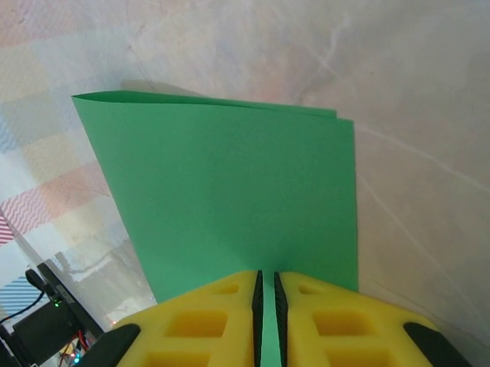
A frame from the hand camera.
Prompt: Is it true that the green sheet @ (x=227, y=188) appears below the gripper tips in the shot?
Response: no

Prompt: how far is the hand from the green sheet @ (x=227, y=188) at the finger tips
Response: about 3.0 cm

